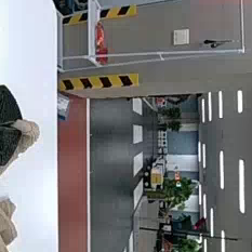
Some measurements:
Between the spot at pixel [60, 144] and the spot at pixel [140, 45], which is nearer the lens? Use a full sentence.
=> Comparing the spot at pixel [140, 45] and the spot at pixel [60, 144], the smaller distance from the camera belongs to the spot at pixel [140, 45].
how far is it the spot at pixel [172, 24] to the spot at pixel [140, 45]
[metres] Use a full sentence.
=> Measured in 3D, the distance from the spot at pixel [172, 24] to the spot at pixel [140, 45] is 0.32 metres.
I want to know how far the spot at pixel [243, 62] is from the camera. [metres] Use a full sentence.
=> Looking through the camera, the spot at pixel [243, 62] is about 1.90 metres away.
How far away does the spot at pixel [172, 24] sit from the point where this was shot? [metres] Use a full sentence.
=> The range from the camera to the spot at pixel [172, 24] is 2.02 metres.
